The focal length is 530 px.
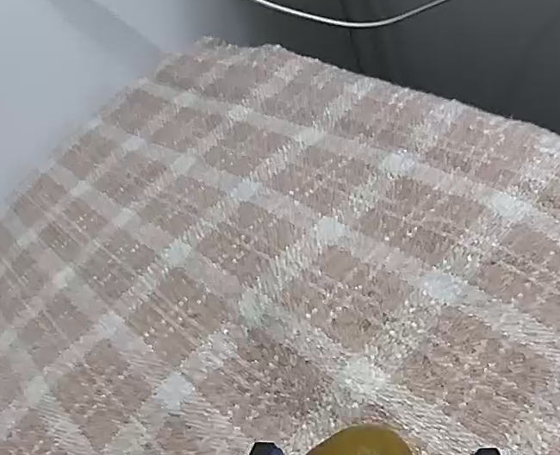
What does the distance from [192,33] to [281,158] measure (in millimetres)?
185

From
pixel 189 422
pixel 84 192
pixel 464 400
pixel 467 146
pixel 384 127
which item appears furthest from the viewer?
pixel 84 192

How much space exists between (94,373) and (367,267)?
0.343ft

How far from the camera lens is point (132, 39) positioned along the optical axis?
33.1 cm

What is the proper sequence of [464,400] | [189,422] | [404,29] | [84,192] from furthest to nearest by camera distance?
[404,29], [84,192], [189,422], [464,400]

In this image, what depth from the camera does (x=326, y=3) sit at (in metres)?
0.425

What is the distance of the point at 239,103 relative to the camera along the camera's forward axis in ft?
0.881

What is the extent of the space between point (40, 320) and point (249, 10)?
0.274 m

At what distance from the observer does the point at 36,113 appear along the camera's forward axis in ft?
0.999

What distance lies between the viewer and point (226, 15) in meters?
0.371

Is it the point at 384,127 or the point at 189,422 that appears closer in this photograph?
the point at 189,422

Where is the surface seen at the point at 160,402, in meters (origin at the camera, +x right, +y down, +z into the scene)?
(-0.040, 0.054, 0.162)

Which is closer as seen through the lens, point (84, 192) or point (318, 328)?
point (318, 328)

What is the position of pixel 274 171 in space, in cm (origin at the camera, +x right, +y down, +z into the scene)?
(-0.3, -2.4, 22.1)

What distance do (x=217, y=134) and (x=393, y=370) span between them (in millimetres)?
157

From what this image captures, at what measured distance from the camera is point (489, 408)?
0.407ft

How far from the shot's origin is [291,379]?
0.151m

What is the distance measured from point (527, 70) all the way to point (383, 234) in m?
0.233

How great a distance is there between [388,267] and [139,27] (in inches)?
10.11

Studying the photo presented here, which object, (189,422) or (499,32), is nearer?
(189,422)

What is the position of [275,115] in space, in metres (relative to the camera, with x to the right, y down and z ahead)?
(-0.003, -0.054, 0.250)

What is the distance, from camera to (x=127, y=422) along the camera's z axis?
16.1 cm

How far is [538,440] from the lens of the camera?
0.113m
